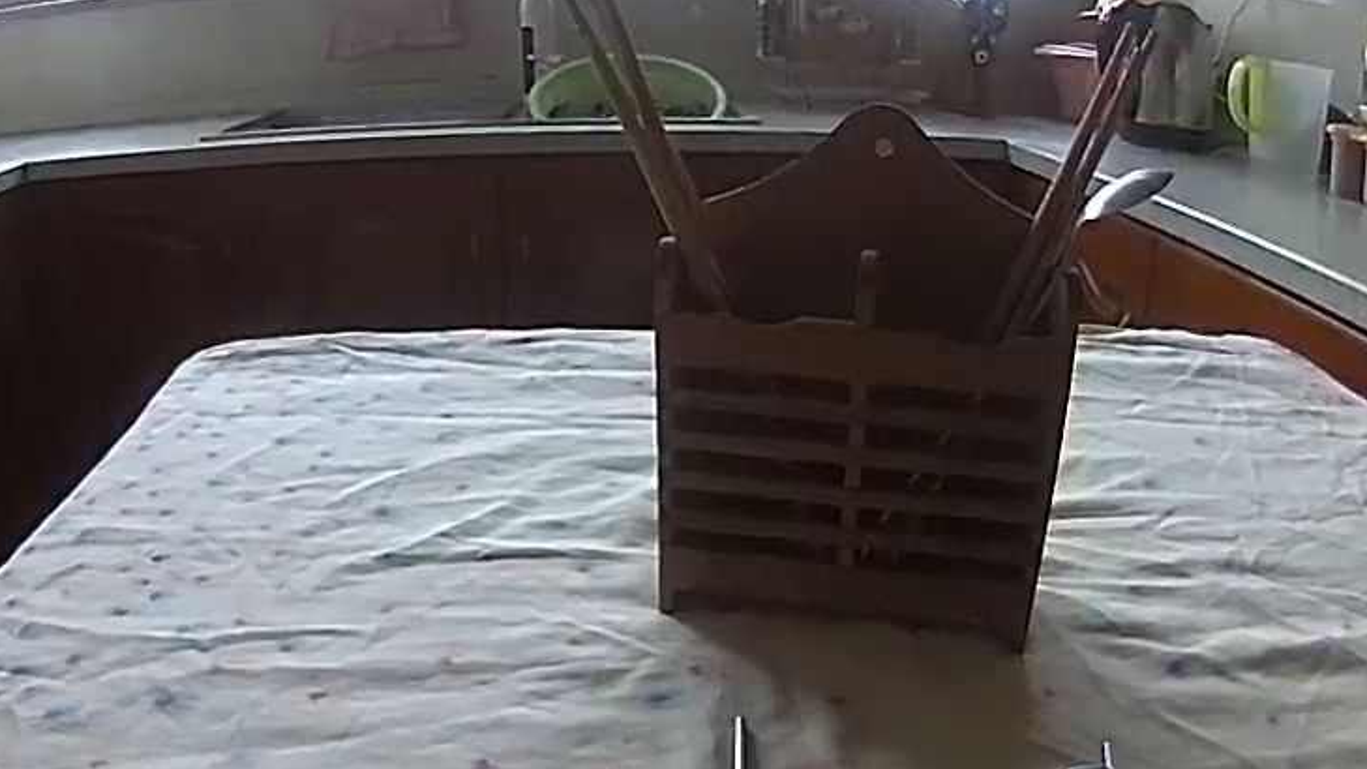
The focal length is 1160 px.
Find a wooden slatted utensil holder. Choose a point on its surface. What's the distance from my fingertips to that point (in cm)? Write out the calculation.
Where the fingertips would meet: at (531, 747), depth ≈ 13.1 cm
Wooden slatted utensil holder: at (856, 454), depth ≈ 39.1 cm
Forward = object depth - fingertip depth = 39.1 - 13.1 = 26.0 cm
Right of the fingertips ≈ 11.2 cm
Down from the fingertips ≈ -3.2 cm
Straight-line distance = sqrt(forward^2 + right^2 + down^2) = sqrt(26.0^2 + 11.2^2 + (-3.2)^2) = 28.5 cm
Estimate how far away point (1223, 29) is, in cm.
168.4
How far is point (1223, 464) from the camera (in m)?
0.539
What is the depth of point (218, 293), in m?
1.614
